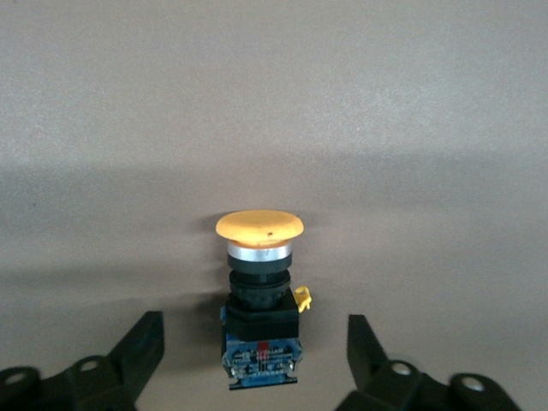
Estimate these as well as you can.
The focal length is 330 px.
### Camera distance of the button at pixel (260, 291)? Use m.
Maybe 0.144 m.

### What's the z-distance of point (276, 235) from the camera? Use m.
I'd estimate 0.139 m.

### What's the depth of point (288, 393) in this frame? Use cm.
About 18.3 cm.

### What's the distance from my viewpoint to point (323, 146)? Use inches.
Around 6.5 in.

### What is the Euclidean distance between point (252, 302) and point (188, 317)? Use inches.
About 1.7 in apart.

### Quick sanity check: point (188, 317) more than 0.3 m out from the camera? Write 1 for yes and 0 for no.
0

